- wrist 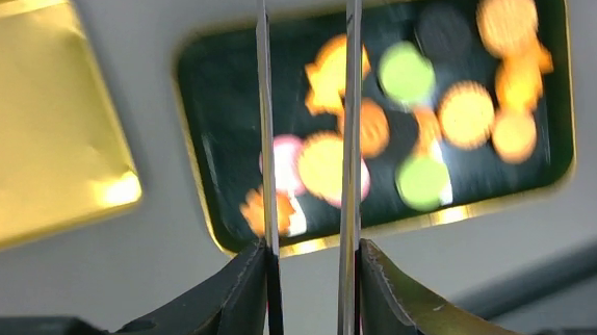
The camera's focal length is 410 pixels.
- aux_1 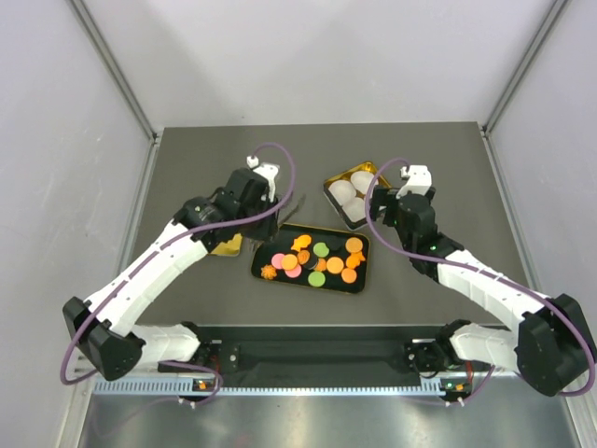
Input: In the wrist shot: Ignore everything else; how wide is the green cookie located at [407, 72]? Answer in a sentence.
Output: Measured across, the green cookie located at [407, 72] comes to 4.6 centimeters.
